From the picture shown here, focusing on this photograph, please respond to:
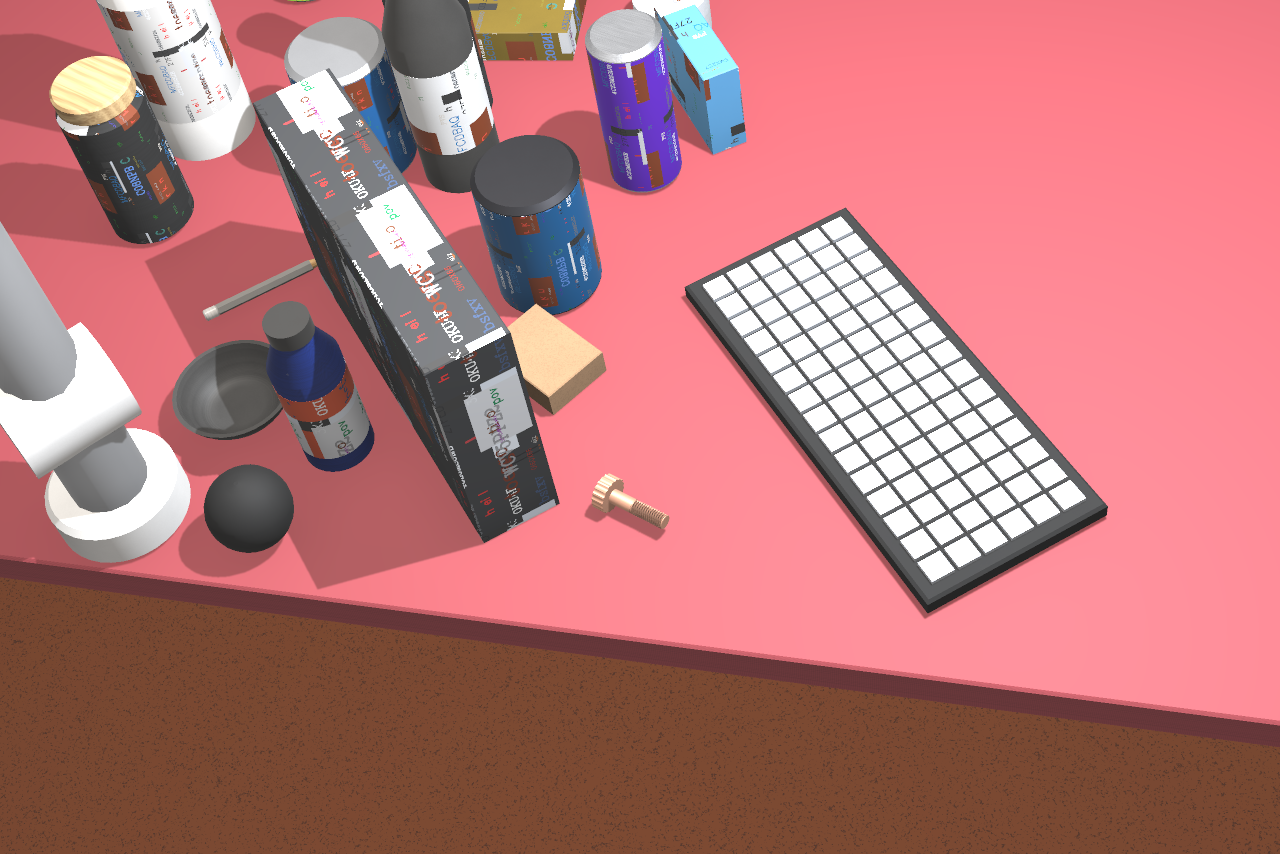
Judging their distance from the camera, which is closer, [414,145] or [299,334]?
[299,334]

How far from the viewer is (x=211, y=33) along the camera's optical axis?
135.6 centimetres

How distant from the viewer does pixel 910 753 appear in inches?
73.86

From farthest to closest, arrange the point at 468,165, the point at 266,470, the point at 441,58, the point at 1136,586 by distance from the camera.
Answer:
the point at 468,165, the point at 441,58, the point at 266,470, the point at 1136,586

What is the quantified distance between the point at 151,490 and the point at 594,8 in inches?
21.45

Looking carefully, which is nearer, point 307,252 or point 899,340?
point 899,340

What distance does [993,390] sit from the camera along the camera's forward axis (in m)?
1.182

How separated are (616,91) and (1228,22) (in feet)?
1.553

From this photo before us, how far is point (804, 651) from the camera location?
3.617 ft

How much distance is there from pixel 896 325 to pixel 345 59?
0.434 meters

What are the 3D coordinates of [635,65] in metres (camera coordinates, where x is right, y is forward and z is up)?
(-0.003, 1.241, 0.244)

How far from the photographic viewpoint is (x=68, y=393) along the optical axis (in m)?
1.105

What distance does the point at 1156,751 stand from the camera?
1.844m

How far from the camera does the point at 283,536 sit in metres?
1.184

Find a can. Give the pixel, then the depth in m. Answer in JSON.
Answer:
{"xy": [634, 99], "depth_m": 1.265}

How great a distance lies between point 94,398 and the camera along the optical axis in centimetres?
111.1

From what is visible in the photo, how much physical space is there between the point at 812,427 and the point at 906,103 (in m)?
0.315

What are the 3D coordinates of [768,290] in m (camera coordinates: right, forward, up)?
(0.087, 1.251, 0.093)
